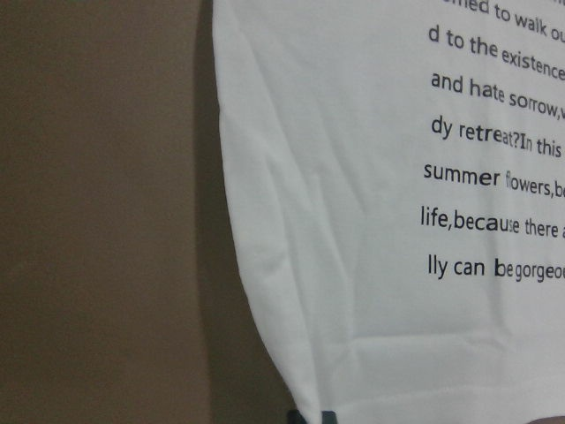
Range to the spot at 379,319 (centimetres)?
18.3 cm
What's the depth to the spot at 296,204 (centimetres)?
16.9 cm
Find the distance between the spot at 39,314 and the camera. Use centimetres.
13.7 cm
